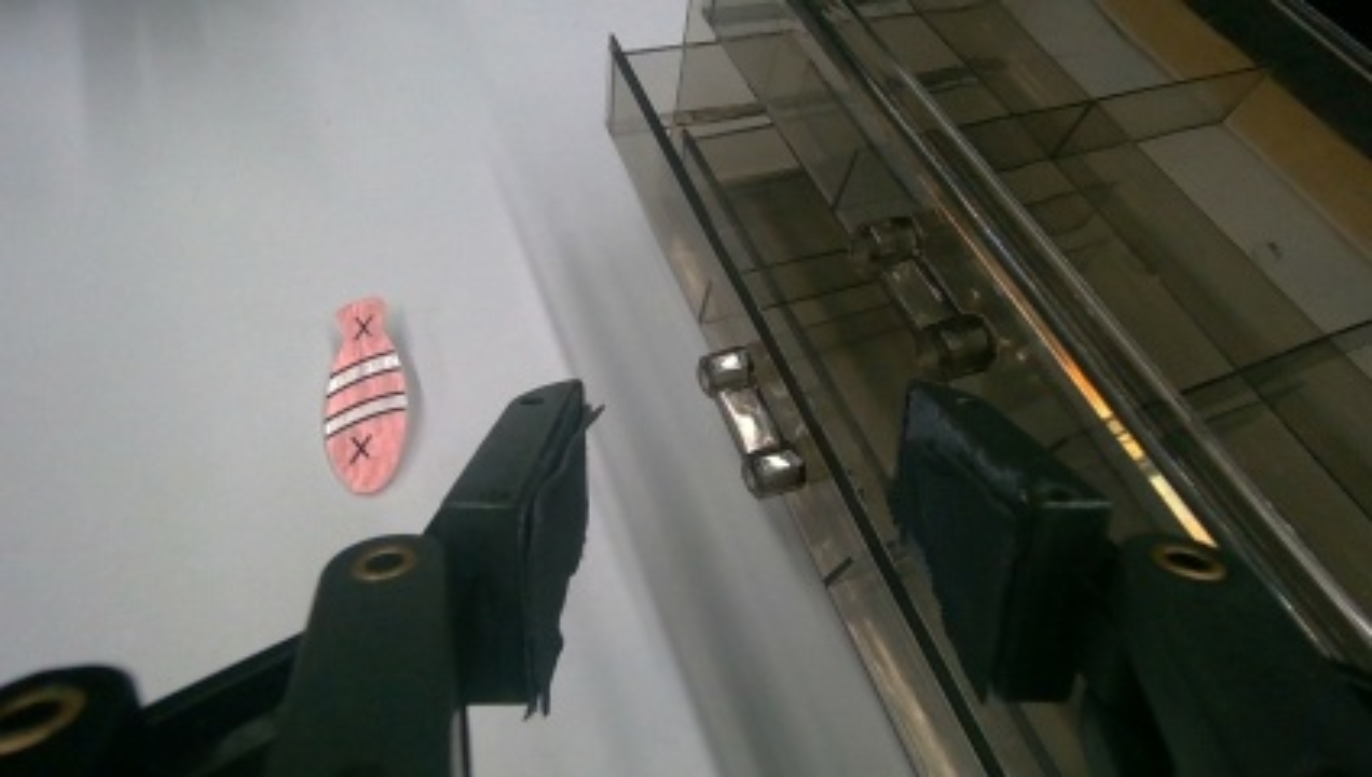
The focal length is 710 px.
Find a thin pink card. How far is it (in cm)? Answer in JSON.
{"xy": [364, 406], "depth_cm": 19.4}
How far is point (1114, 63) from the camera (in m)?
0.211
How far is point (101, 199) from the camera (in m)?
0.226
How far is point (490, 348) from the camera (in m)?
0.216
